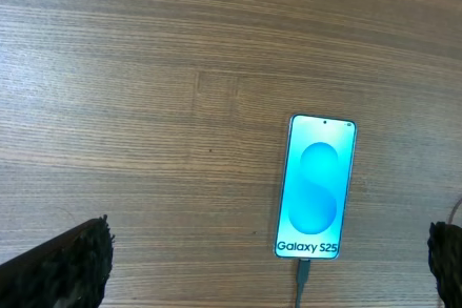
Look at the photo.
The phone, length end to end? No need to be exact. Estimated 144 mm.
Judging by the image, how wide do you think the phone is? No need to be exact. Probably around 69 mm.
